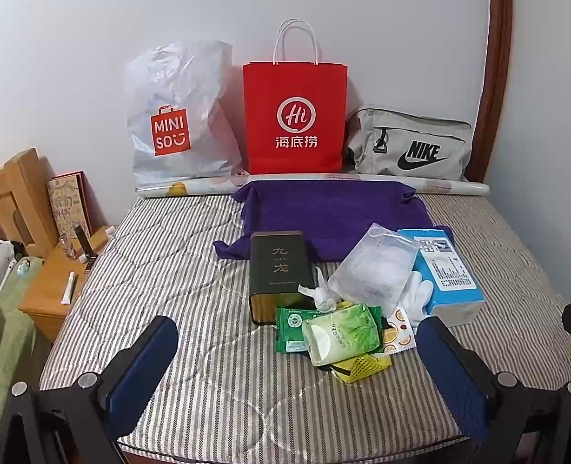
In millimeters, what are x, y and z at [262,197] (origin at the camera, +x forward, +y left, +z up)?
(588, 47, 70)

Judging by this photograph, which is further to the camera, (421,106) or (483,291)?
(421,106)

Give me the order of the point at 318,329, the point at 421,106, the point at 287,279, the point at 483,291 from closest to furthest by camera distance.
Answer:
1. the point at 318,329
2. the point at 287,279
3. the point at 483,291
4. the point at 421,106

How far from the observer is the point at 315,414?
0.260 metres

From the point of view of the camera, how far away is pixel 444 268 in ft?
1.151

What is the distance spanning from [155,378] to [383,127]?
68.1 cm

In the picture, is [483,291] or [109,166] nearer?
[483,291]

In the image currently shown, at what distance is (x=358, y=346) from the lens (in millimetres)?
277

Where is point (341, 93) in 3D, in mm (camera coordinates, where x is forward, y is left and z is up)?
(575, -121, 308)

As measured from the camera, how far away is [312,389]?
28.4 centimetres

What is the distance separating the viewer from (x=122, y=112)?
65.1 cm

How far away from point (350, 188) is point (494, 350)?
1.408ft

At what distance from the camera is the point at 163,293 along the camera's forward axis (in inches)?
15.71

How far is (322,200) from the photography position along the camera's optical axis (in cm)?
59.2

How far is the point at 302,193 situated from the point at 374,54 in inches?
17.00

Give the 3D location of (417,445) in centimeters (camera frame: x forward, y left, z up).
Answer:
(21.9, -13.9, -23.0)

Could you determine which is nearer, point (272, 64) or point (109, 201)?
point (272, 64)

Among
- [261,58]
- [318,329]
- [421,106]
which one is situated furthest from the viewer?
[421,106]

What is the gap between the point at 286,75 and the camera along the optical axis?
0.545 m

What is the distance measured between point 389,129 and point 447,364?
2.125 ft

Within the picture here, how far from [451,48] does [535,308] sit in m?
0.711

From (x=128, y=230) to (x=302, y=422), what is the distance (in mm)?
477

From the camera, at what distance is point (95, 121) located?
0.651 metres
